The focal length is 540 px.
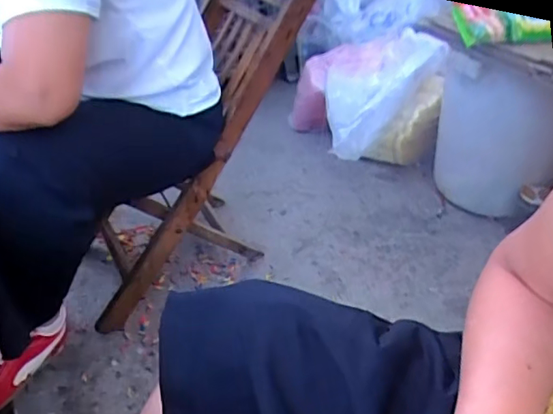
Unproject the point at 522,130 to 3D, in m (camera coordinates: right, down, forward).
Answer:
(0.610, -0.190, 1.328)

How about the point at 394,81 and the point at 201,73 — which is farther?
the point at 394,81

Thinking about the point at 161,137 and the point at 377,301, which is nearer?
the point at 161,137

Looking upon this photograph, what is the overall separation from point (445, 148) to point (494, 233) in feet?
0.849

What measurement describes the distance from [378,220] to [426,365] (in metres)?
0.958

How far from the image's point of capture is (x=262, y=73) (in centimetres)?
103.9

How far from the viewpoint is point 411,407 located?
44.6 cm

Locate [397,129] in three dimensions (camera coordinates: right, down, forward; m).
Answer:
(0.334, -0.213, 1.475)

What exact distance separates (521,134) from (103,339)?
1.098 metres

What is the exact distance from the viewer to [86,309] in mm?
1205

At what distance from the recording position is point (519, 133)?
1332 mm

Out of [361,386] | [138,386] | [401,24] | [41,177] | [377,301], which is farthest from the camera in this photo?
[401,24]

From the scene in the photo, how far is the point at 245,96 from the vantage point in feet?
3.405

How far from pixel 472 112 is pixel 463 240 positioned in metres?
0.320

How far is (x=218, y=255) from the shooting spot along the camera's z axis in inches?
51.42

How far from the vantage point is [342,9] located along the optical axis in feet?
6.024

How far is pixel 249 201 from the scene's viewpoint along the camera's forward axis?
4.792 feet

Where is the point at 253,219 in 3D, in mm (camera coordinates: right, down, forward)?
(-59, 33, 1404)

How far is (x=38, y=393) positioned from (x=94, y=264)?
362mm

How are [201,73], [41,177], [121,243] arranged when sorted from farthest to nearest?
[121,243], [201,73], [41,177]

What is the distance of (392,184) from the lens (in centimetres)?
152.8

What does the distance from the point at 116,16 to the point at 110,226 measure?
2.334ft
